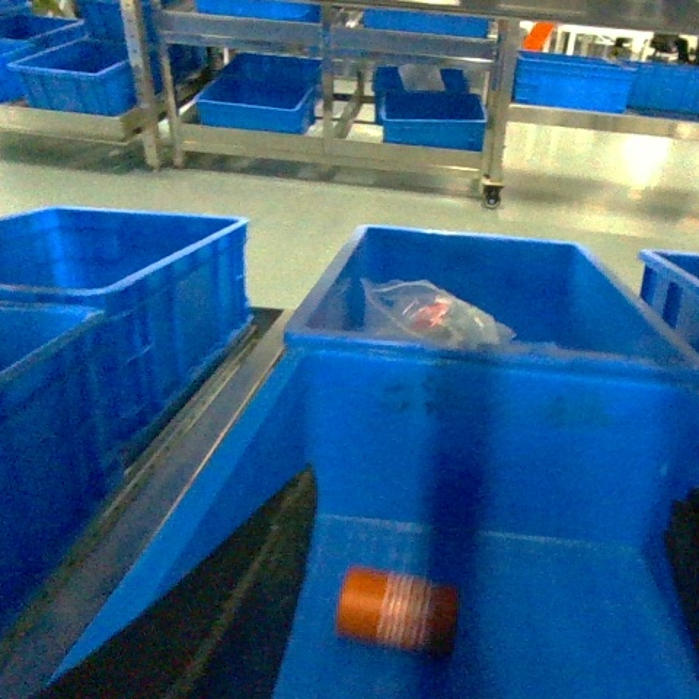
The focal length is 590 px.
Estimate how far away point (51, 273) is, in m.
0.916
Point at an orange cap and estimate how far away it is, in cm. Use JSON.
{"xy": [398, 609], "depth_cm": 39.4}
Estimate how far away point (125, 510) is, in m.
0.494
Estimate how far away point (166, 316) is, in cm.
64.7
